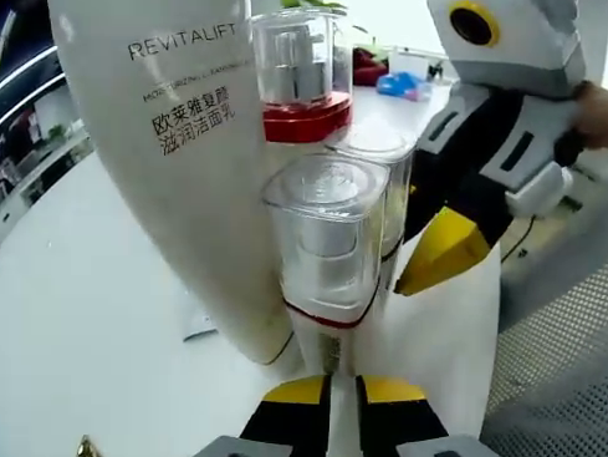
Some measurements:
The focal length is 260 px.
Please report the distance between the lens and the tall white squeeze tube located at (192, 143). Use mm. 53 mm
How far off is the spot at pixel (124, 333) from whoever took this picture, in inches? 6.6 in
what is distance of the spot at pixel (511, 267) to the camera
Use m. 0.172 m
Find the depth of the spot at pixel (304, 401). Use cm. 7.9 cm
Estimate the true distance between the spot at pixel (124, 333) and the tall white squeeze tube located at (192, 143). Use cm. 19.7 cm
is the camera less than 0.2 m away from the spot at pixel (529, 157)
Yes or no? yes
